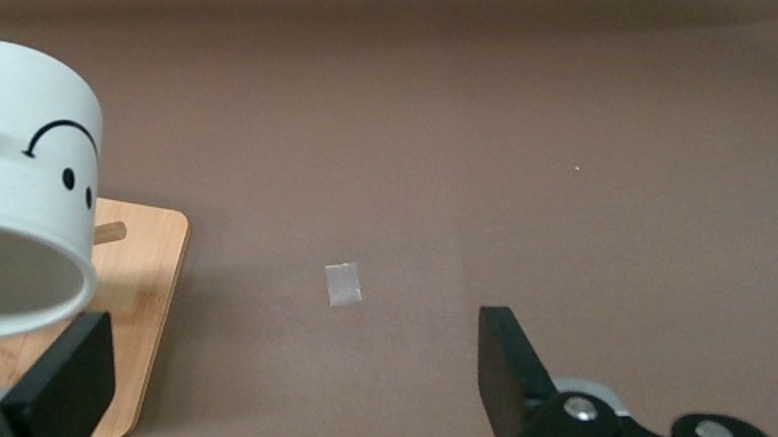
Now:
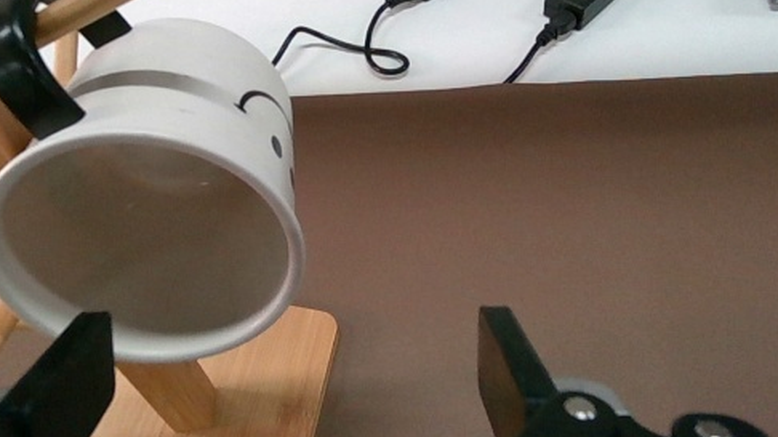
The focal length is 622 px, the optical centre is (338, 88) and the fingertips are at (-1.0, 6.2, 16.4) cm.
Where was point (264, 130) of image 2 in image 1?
[54, 167]
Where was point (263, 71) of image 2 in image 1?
[62, 92]
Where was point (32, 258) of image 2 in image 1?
out of view
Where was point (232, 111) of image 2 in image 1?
[19, 160]
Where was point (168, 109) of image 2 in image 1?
out of view
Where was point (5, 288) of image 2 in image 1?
out of view
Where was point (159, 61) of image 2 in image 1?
out of view
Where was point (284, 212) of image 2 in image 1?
[69, 252]
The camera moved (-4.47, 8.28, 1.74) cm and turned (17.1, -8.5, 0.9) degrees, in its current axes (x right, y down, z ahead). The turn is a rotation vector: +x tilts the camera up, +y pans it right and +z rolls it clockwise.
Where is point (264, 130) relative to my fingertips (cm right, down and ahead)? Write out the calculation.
Match in image 1: (54, 167)
Lens distortion: small
Corrected for the turn = (54, 167) rotated by (-17.1, 8.5, -0.9) degrees = (143, 363)
Shift in y = 363 − 130 = 233 px
Pixels from centre = 363 − 88 = 275 px
Depth = (focal length × move down − pixels from centre × move ahead) ÷ shift = (622 × 8.28 − 275 × 1.74) ÷ 233 = (5150.16 − 478.5) ÷ 233 = 4671.66 ÷ 233 = 20.1 cm
Right of the camera = (x − centre x) × depth ÷ focal length = (264 − 338) × 20.1 ÷ 622 = -2.4 cm
Down from the camera = (y − centre y) × depth ÷ focal length = (130 − 88) × 20.1 ÷ 622 = 1.4 cm
From the fingertips = (right, down, depth) − fingertips = (-2.4, 1.4, 20.1) − (-1.0, 6.2, 16.4) = (-1.4, -4.8, 3.7) cm
Would closing now pinch that exact spot? no
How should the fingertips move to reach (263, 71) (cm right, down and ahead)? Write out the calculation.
Match in image 1: (62, 92)
Lens distortion: small
Corrected for the turn = (62, 92) rotated by (-17.1, 8.5, -0.9) degrees = (158, 282)
Shift in y = 282 − 71 = 211 px
Pixels from centre = 282 − 88 = 194 px
Depth = (focal length × move down − pixels from centre × move ahead) ÷ shift = (622 × 8.28 − 194 × 1.74) ÷ 211 = (5150.16 − 337.56) ÷ 211 = 4812.6 ÷ 211 = 22.8 cm
Right of the camera = (x − centre x) × depth ÷ focal length = (263 − 338) × 22.8 ÷ 622 = -2.7 cm
Down from the camera = (y − centre y) × depth ÷ focal length = (71 − 88) × 22.8 ÷ 622 = -0.6 cm
From the fingertips = (right, down, depth) − fingertips = (-2.7, -0.6, 22.8) − (-1.0, 6.2, 16.4) = (-1.7, -6.8, 6.4) cm
Would closing now pinch that exact spot? no
